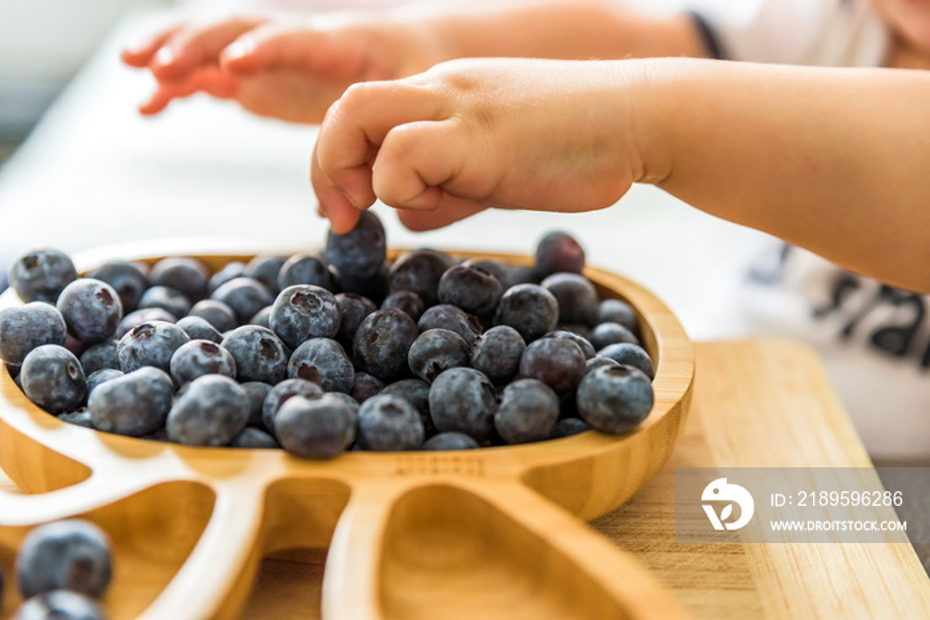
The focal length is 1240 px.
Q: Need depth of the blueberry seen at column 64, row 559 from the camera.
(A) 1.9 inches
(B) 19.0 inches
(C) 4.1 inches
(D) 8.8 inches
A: D
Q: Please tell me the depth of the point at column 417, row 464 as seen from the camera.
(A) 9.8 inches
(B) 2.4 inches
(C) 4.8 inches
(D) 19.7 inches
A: A
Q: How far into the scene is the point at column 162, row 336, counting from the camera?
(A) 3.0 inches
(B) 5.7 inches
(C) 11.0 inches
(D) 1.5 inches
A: C
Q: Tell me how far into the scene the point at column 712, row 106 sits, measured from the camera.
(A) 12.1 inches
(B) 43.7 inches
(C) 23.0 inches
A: A
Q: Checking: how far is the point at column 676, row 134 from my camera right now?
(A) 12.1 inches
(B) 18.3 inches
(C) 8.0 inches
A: A
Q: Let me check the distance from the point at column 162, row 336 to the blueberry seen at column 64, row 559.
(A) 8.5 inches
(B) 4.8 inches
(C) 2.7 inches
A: C
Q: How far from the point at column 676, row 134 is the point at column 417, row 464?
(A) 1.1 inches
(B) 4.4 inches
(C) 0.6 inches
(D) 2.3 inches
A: B
